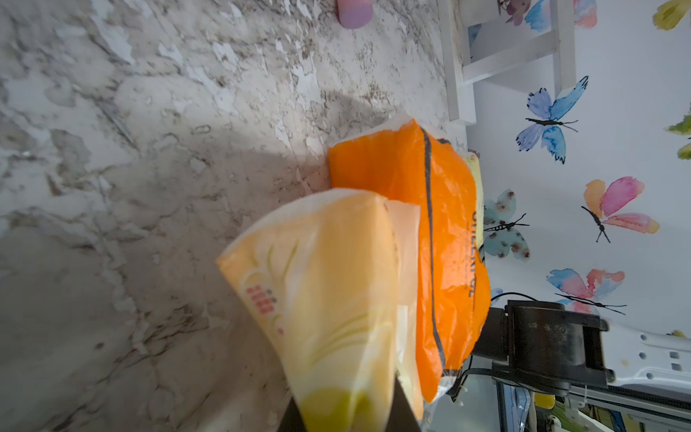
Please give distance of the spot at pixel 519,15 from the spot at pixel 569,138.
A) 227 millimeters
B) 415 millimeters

A

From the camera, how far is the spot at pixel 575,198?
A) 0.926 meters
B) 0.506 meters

B

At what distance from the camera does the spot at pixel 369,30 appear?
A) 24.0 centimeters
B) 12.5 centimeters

A

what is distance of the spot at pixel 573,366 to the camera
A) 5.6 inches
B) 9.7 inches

B

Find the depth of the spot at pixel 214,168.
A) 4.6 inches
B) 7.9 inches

A

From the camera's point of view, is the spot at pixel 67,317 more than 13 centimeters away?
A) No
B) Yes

A

